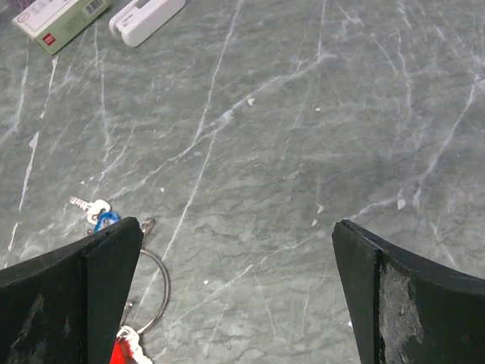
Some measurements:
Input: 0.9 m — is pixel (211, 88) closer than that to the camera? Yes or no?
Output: yes
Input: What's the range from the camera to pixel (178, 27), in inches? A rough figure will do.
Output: 17
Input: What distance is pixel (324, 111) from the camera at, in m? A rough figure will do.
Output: 0.36
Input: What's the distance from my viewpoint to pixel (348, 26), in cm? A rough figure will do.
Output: 40
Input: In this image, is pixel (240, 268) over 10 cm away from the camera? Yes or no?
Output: yes
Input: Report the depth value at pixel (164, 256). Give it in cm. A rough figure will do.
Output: 32
